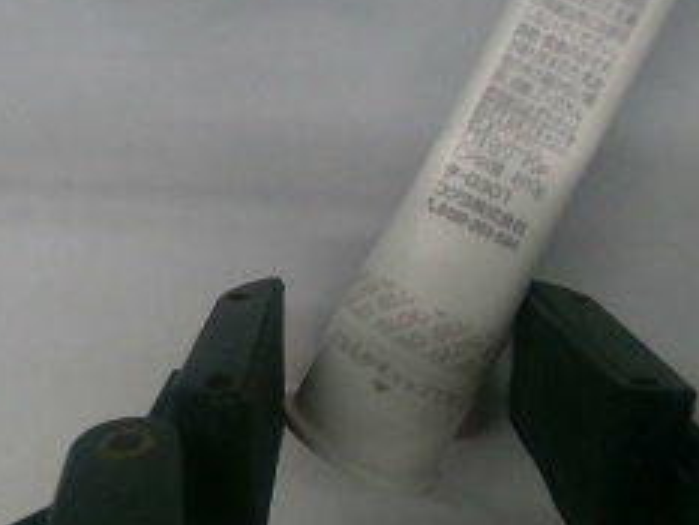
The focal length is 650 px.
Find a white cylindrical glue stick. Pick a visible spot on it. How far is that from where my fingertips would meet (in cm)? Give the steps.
Where the fingertips would meet: at (381, 341), depth ≈ 11.2 cm
White cylindrical glue stick: at (421, 325), depth ≈ 8.5 cm
Ahead = object depth - fingertip depth = 8.5 - 11.2 = -2.7 cm
Right of the fingertips ≈ 0.3 cm
Down from the fingertips ≈ -0.4 cm
Total distance = √(ahead² + right² + down²) = √((-2.7)² + 0.3² + (-0.4)²) = 2.7 cm
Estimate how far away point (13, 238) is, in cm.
12.3
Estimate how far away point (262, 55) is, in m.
0.109
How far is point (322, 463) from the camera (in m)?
0.115
